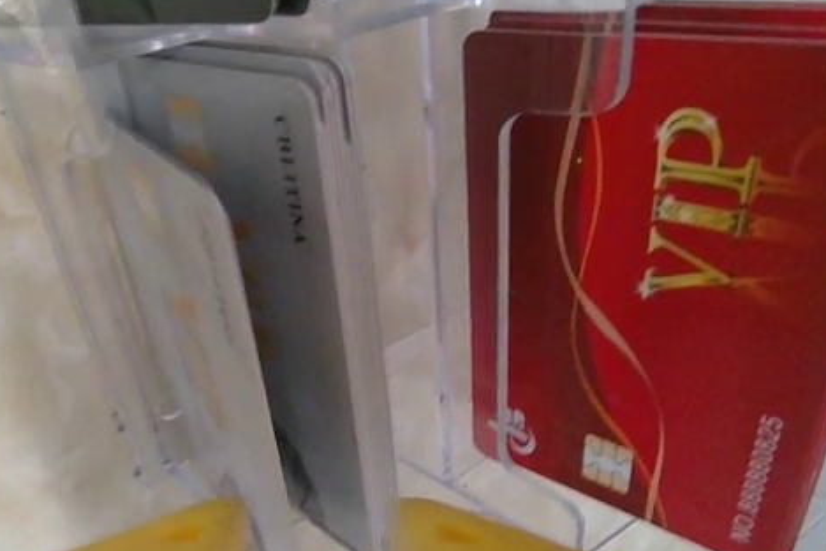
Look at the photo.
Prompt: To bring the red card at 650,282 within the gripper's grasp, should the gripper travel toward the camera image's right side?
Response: yes

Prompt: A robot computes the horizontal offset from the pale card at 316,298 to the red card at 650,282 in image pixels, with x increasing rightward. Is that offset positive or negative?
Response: positive

